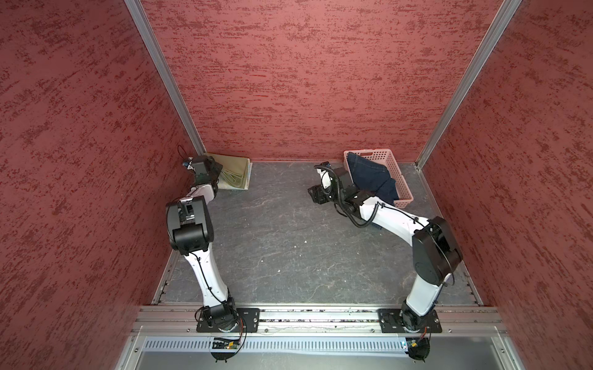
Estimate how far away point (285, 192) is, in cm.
111.4
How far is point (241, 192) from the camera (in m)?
1.107
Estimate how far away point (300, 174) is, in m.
1.185
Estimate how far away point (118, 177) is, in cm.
67.6
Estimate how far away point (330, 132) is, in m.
1.115
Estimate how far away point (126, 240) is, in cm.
70.9
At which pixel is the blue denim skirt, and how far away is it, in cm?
(364, 170), 117.4 cm
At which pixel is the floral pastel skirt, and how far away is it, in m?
(250, 164), 1.218 m
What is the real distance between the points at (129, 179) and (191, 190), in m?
0.192
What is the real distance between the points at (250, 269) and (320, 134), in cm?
70.3
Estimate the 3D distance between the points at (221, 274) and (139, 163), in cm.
48.9
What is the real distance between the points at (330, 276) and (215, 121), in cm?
87.0
